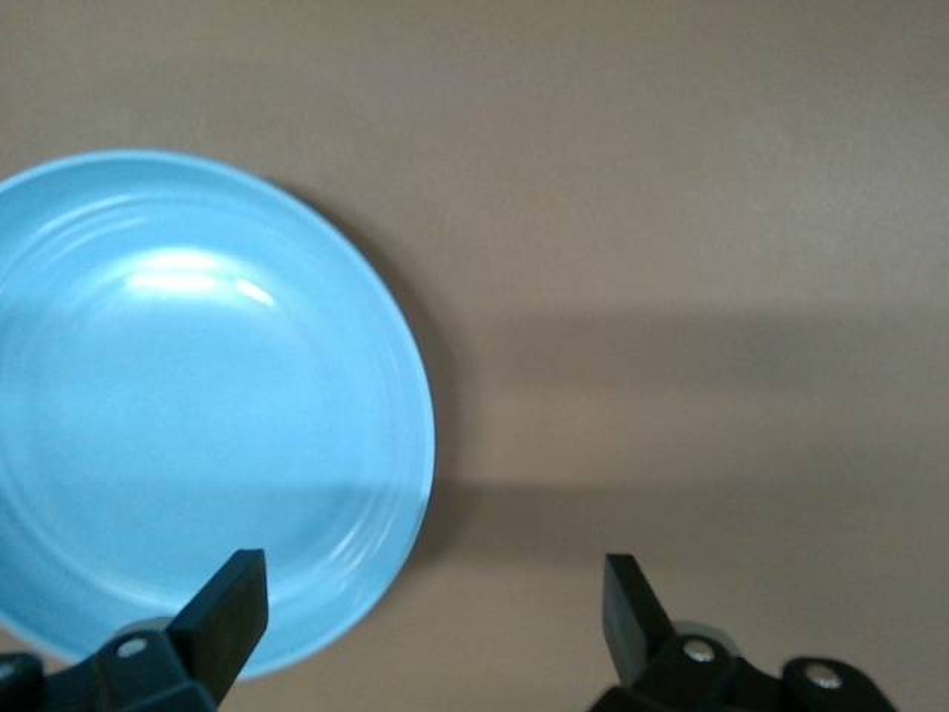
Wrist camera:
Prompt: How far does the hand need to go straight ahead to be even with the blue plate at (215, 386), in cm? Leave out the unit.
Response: 6.3

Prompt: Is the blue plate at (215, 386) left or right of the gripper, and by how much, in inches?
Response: left: 3.5

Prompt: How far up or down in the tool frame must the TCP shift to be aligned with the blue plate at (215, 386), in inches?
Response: up: 1.7

